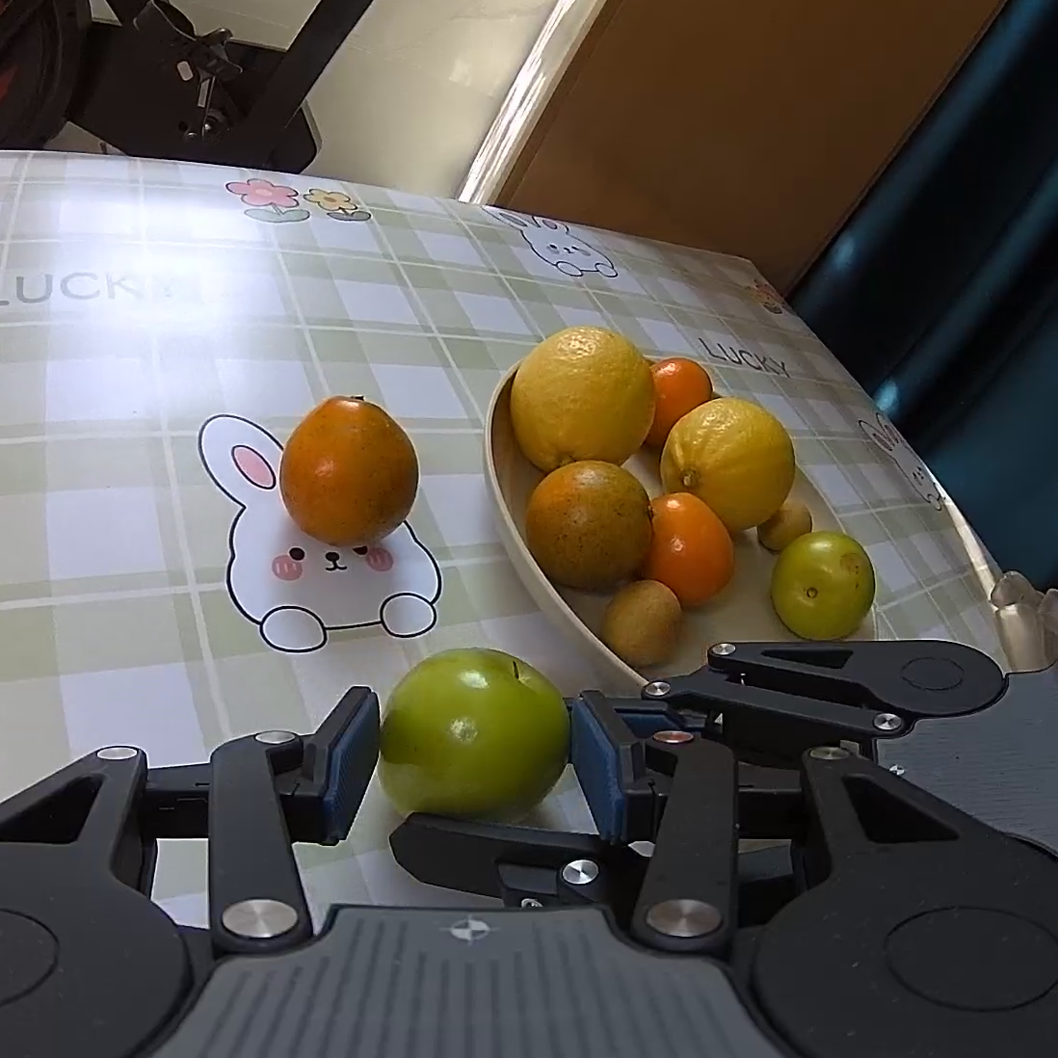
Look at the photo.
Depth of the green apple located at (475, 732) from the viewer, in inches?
5.7 inches
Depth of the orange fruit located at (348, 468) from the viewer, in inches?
7.9 inches
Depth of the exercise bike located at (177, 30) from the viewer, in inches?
23.3 inches
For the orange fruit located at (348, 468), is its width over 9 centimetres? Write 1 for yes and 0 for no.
0
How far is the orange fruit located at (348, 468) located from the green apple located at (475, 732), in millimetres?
88 millimetres
